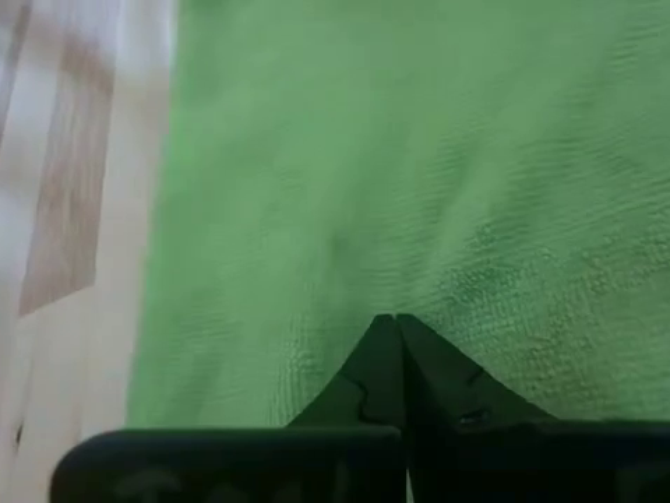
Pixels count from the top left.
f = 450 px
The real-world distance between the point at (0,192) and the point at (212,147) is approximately 14.3 centimeters.
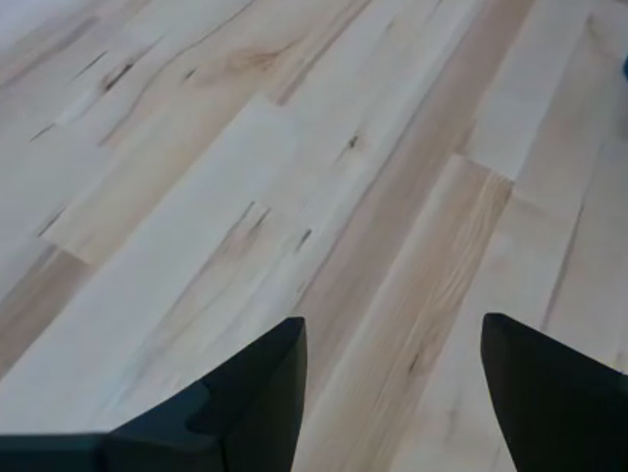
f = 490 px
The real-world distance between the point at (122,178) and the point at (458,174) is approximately 20.1 centimeters.
